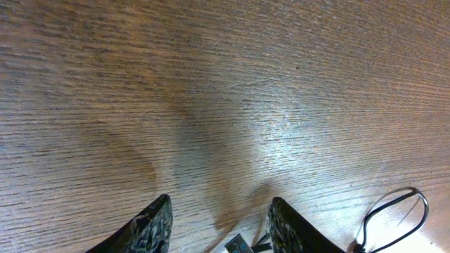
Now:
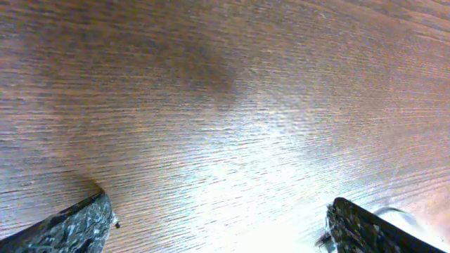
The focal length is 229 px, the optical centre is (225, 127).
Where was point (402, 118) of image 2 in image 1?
[399, 97]
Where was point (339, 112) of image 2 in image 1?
[297, 74]
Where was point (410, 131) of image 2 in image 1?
[408, 116]
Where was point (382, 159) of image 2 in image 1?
[364, 150]
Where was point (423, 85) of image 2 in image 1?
[437, 52]
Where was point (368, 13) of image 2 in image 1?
out of view
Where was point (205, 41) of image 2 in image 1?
out of view
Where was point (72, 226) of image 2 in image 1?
on the gripper
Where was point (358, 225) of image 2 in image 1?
on the gripper
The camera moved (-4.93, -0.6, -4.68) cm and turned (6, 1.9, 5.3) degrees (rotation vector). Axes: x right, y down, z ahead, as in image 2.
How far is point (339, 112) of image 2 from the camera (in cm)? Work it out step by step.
In image 1: (297, 74)
Lens distortion: small
Without the rotation = (297, 74) rotated by (-6, -1.9, -5.3) degrees = (283, 93)
Shift in x = 283 − 339 = -56 px
Pixels from centre = 283 − 225 = 58 px
Depth = (focal length × move right − pixels from centre × move ahead) ÷ shift = (229 × (-4.93) − 58 × (-4.68)) ÷ (-56) = (-1128.97 − (-271.44)) ÷ (-56) = -857.53 ÷ (-56) = 15.3 cm
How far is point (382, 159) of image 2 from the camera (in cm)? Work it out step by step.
In image 1: (364, 150)
Lens distortion: small
Without the rotation = (364, 150) rotated by (-6, -1.9, -5.3) degrees = (358, 161)
Shift in x = 358 − 382 = -24 px
Pixels from centre = 358 − 225 = 133 px
Depth = (focal length × move right − pixels from centre × move ahead) ÷ shift = (229 × (-4.93) − 133 × (-4.68)) ÷ (-24) = (-1128.97 − (-622.44)) ÷ (-24) = -506.53 ÷ (-24) = 21.1 cm
